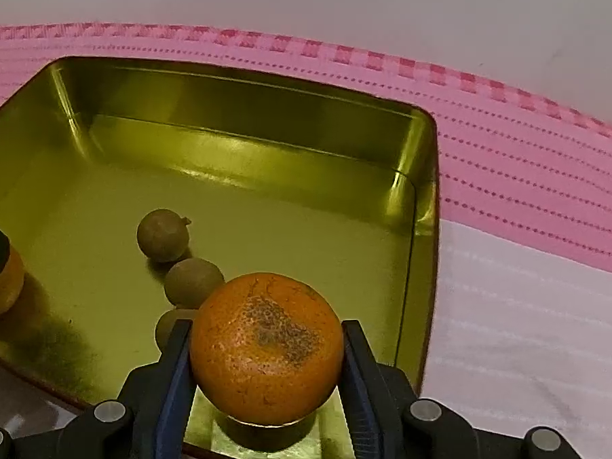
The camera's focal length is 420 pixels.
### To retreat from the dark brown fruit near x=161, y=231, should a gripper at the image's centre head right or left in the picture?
right

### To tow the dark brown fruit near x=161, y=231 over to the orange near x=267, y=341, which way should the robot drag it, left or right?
right

